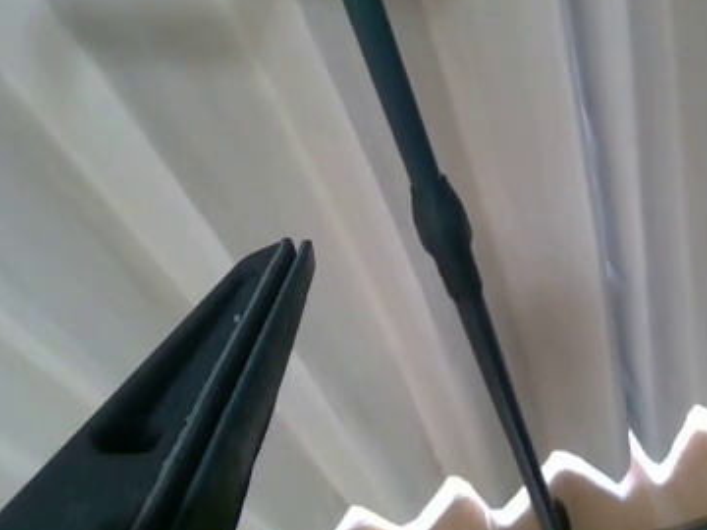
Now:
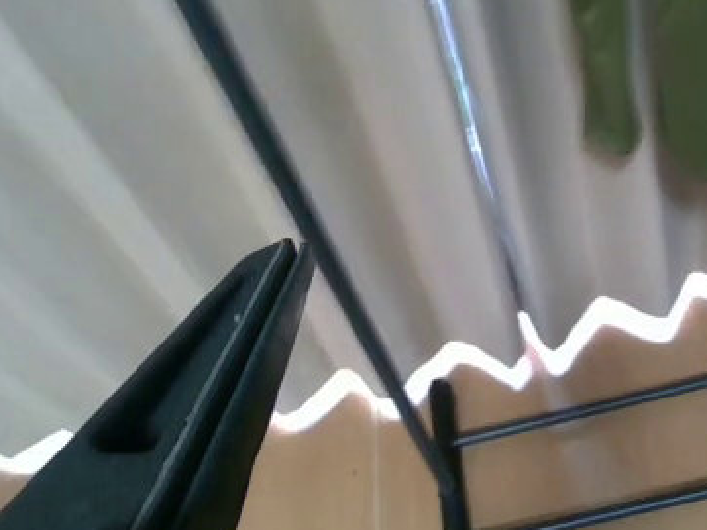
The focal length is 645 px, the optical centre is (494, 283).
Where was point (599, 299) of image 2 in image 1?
[695, 406]
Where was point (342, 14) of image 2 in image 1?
[511, 210]
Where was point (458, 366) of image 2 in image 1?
[563, 473]
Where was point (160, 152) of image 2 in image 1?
[331, 330]
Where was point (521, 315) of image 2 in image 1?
[628, 424]
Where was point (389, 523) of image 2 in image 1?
out of view
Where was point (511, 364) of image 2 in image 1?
[619, 477]
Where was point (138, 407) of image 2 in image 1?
on the gripper
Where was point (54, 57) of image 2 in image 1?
hidden
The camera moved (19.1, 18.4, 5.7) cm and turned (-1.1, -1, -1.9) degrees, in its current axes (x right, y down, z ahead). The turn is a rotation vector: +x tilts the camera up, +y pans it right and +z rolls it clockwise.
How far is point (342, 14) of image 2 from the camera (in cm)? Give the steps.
In image 1: (511, 210)
Lens distortion: small
With the camera's turn undone = (511, 210) rotated by (1.1, 1, 1.9) degrees = (525, 198)
Parallax in y = 198 - 14 = 184 px
Pixels from centre = 198 - 283 = -85 px
Depth = (focal length × move down - pixels from centre × move ahead) / parallax = (645 × 18.4 - (-85) × 5.7) / 184 = (11868 - (-484.5)) / 184 = 12352.5 / 184 = 67.1 cm
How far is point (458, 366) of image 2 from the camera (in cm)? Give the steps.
In image 1: (563, 473)
Lens distortion: small
With the camera's turn undone = (563, 473) rotated by (1.1, 1, 1.9) degrees = (568, 462)
Parallax in x = 568 - 458 = 110 px
Pixels from centre = 568 - 494 = 74 px
Depth = (focal length × move right - pixels from centre × move ahead) / parallax = (645 × 19.1 - 74 × 5.7) / 110 = (12319.5 - 421.8) / 110 = 11897.7 / 110 = 108.2 cm
